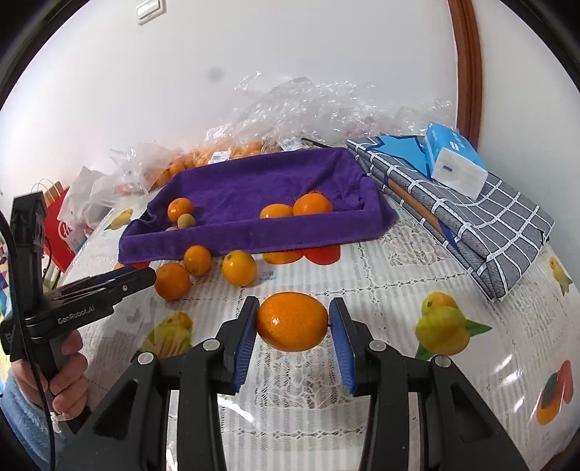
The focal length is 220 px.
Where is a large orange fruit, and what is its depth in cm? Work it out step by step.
Location: (238, 265)
Opposite edges: (226, 255), (252, 281)
Size in the image = √((252 − 226)² + (281 − 255)²) = 37 px
True size ≈ 3.4 cm
Depth = focal length × true size ÷ size in the image = 220 × 3.4 ÷ 37 = 20.2 cm
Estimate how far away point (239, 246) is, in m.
0.237
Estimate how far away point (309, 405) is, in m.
0.123
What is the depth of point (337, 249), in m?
0.234
